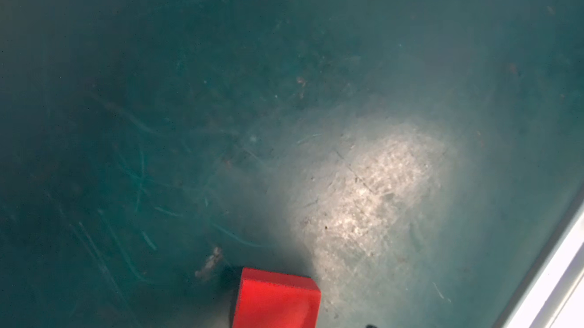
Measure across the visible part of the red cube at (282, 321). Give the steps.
Physical span ≈ 3.0 cm
Endpoints: (234, 314), (315, 326)
Apparent span = sqrt((315 - 234)^2 + (326 - 314)^2) = 82 px
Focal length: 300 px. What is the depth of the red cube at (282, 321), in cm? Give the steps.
Depth = focal length * physical span / apparent span = 300 * 3.0 / 82 = 11.0 cm
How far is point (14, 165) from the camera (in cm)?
11.1
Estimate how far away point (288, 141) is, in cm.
12.2
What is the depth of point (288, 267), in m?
0.125
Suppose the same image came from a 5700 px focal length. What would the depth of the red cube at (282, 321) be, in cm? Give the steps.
Depth = focal length * physical span / apparent span = 5700 * 3.0 / 82 = 208.5 cm
